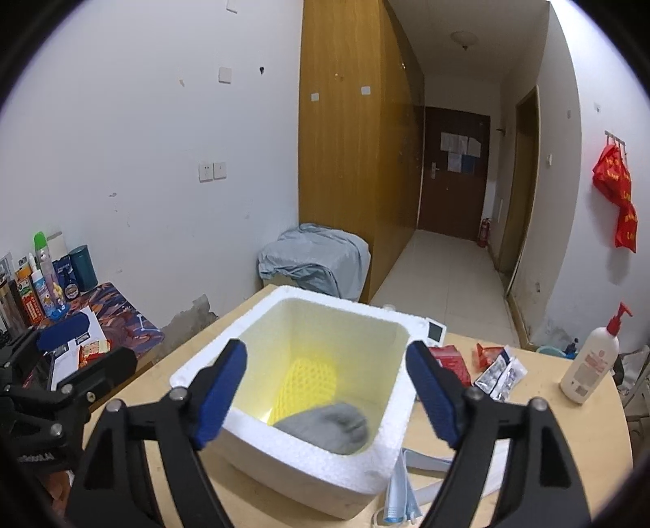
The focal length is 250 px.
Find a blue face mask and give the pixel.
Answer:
[400, 491]

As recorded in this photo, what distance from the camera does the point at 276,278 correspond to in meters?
1.44

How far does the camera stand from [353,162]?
1.49m

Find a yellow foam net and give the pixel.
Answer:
(305, 382)

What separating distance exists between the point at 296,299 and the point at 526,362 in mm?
461

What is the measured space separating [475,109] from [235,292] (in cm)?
402.1

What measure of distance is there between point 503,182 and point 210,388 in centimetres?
369.4

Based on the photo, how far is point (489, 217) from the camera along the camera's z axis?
125.99 inches

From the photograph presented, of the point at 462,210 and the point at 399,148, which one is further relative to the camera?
the point at 462,210

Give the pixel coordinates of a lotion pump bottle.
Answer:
(588, 361)

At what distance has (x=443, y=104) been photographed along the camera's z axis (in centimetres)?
283.9

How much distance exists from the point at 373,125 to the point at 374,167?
283 millimetres

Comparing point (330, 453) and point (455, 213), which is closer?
point (330, 453)

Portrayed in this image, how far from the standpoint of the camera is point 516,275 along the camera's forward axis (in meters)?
1.80

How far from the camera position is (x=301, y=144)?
1.59 m

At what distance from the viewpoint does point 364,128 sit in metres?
1.35

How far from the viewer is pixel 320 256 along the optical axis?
4.641 feet

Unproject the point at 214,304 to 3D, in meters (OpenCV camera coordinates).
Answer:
(-0.616, 0.155, 1.276)

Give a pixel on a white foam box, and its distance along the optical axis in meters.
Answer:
(308, 454), 0.118 meters

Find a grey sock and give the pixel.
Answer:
(325, 425)

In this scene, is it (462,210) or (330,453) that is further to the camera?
(462,210)

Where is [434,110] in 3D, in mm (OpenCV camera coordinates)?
(1683, -2558, 2944)
